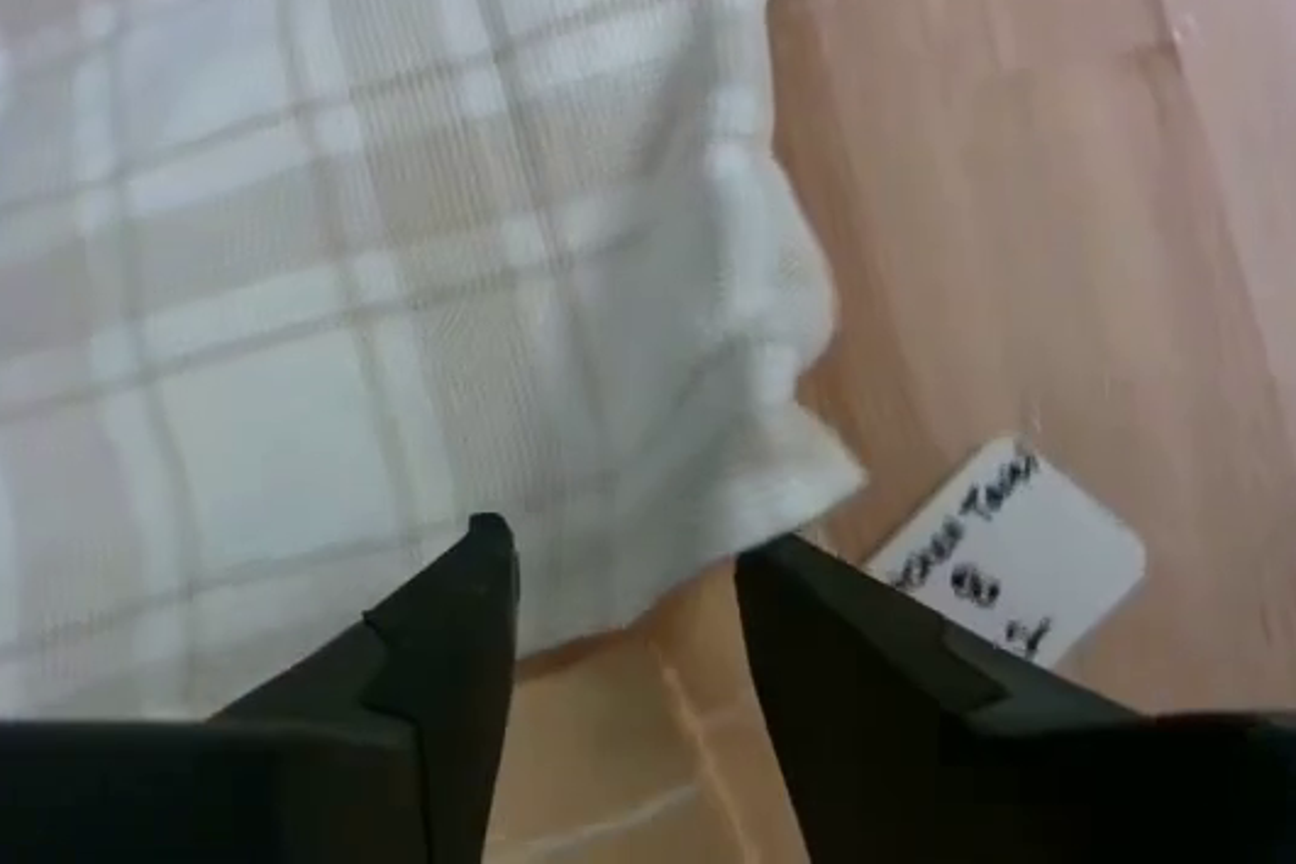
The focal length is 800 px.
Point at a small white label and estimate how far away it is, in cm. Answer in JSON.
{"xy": [1016, 552], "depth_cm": 15.3}
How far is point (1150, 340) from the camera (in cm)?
15.4
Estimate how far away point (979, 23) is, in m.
0.167
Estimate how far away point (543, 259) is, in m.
0.161
